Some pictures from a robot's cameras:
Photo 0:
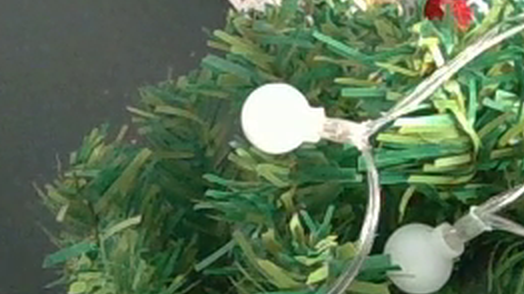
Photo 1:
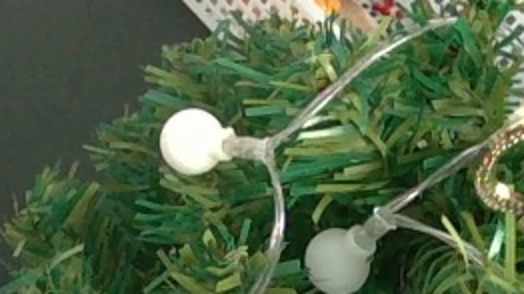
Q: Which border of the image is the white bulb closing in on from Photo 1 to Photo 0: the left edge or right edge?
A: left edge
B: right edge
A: B
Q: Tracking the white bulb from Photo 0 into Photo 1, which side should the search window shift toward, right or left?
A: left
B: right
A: A
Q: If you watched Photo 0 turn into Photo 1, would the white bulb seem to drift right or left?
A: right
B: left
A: B
